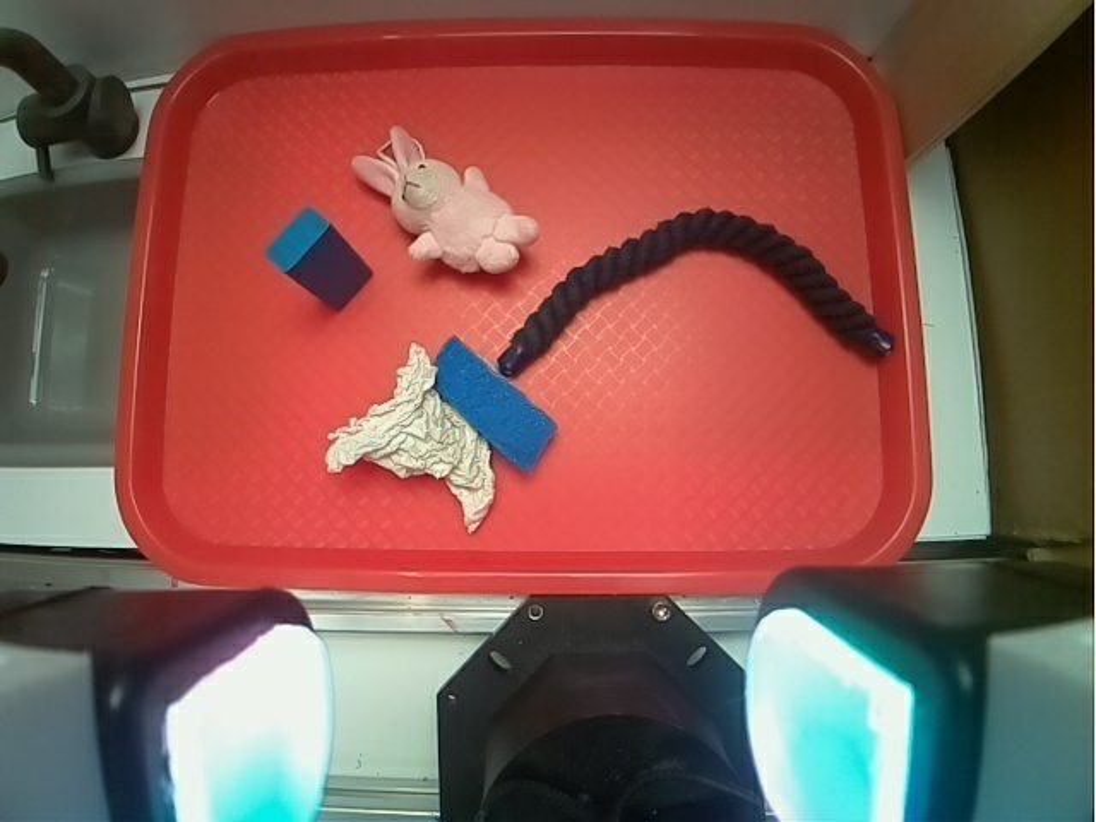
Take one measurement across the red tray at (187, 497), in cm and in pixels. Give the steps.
Real span ≈ 41.1 cm
Edge pixels: (129, 308), (917, 308)
Span in the image = 917 - 129 = 788 px
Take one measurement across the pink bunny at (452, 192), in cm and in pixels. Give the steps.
Real span ≈ 4.7 cm
Edge pixels: (413, 236), (476, 166)
Span in the image = √((476 - 413)² + (236 - 166)²) = 94 px
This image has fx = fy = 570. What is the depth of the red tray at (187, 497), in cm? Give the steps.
Distance = focal length × real span / span in the image = 570 × 41.1 / 788 = 29.7 cm
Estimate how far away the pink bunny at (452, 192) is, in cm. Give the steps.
Distance = focal length × real span / span in the image = 570 × 4.7 / 94 = 28.5 cm
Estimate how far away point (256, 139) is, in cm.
30.8
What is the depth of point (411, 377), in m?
0.258
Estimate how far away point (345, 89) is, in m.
0.310
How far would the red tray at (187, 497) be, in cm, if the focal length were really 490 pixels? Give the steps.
Distance = focal length × real span / span in the image = 490 × 41.1 / 788 = 25.6 cm
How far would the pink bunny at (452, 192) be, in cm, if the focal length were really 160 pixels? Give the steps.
Distance = focal length × real span / span in the image = 160 × 4.7 / 94 = 8.0 cm
